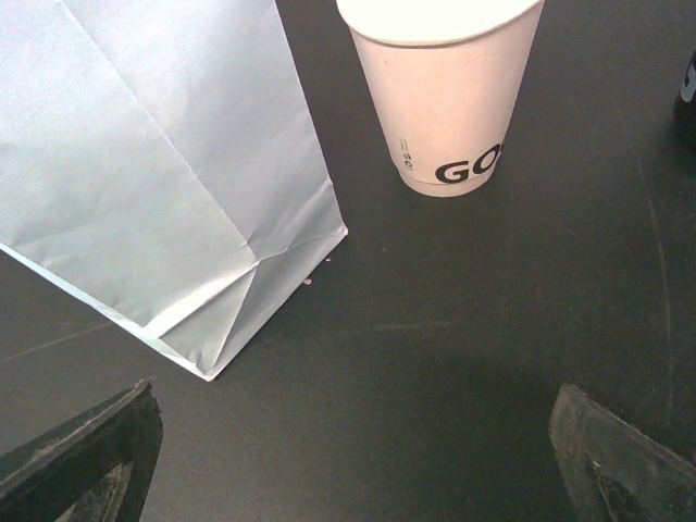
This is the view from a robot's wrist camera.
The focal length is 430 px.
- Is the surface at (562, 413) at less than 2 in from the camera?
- no
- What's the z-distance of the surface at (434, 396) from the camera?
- 7.7 in, roughly.
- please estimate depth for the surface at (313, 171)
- The surface at (313, 171) sits about 7.7 in away.
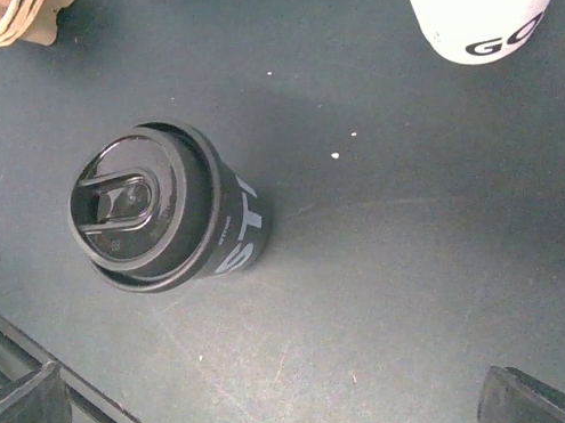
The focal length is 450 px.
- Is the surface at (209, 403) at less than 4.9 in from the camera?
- no
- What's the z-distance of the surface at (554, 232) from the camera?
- 9.3 in, roughly.
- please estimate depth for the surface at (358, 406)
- The surface at (358, 406) sits about 10.1 in away.
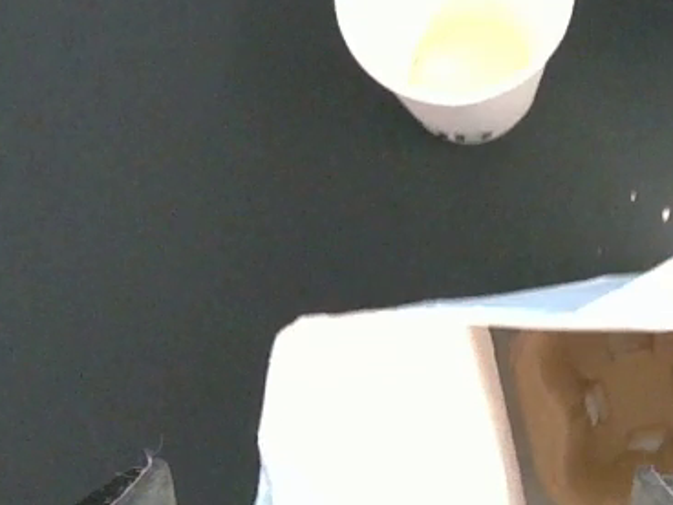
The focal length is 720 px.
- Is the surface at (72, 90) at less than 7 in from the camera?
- no
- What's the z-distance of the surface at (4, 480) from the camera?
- 15.8 in, roughly.
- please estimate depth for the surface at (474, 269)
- The surface at (474, 269) sits about 13.8 in away.
